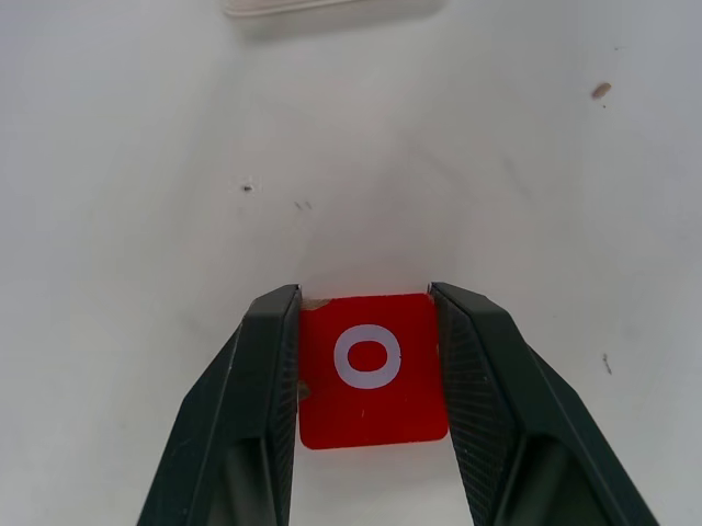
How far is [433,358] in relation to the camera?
0.095 metres

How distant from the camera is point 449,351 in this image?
8.7cm

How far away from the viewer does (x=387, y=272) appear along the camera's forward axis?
0.362 feet

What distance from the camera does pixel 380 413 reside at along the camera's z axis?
9.5 centimetres

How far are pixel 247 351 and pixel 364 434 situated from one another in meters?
0.039

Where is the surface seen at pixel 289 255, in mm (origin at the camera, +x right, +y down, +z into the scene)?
(-14, -2, 109)

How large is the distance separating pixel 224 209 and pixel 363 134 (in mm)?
39

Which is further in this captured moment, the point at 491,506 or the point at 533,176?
the point at 533,176

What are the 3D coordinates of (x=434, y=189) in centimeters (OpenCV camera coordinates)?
(2.3, -1.8, 10.9)

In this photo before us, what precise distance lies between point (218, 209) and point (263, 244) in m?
0.014

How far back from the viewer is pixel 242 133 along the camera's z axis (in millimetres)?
107

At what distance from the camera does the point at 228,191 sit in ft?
0.354

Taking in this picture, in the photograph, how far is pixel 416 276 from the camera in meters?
0.110

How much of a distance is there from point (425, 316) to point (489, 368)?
0.029 metres

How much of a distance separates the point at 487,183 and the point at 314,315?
55 mm

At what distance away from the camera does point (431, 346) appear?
95 mm

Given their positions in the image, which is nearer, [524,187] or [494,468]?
[494,468]

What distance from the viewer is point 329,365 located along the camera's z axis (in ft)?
0.313

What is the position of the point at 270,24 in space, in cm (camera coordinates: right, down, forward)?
(-1.8, -5.9, 10.6)
